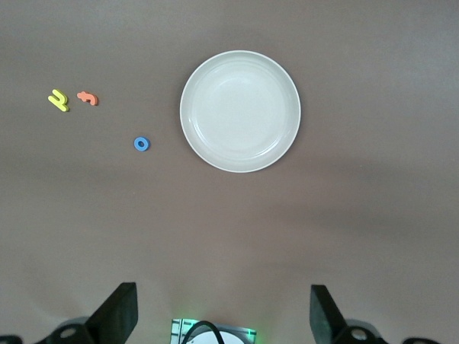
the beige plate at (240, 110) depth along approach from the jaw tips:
35.9 cm.
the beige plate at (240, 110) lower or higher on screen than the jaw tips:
Higher.
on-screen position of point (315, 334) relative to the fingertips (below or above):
Below.
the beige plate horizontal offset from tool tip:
Right 0.5 cm.
